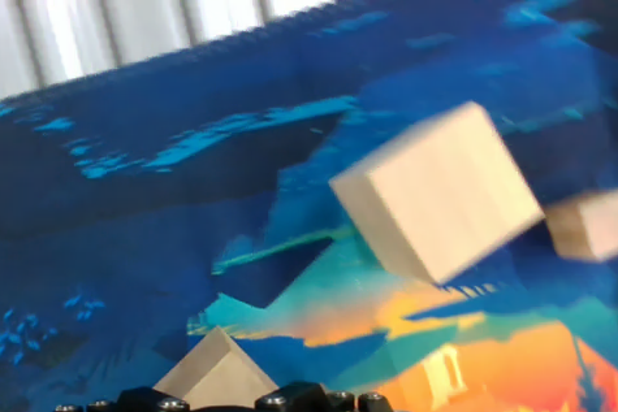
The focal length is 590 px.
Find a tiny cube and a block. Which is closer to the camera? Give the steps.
Tiny cube: pixel (592, 221), depth ≈ 30.6 cm
Block: pixel (436, 199), depth ≈ 26.1 cm
Compare the depths: 26.1 < 30.6
Closer: block
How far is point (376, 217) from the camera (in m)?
0.282
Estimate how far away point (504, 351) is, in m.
0.330
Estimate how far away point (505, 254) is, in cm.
32.7
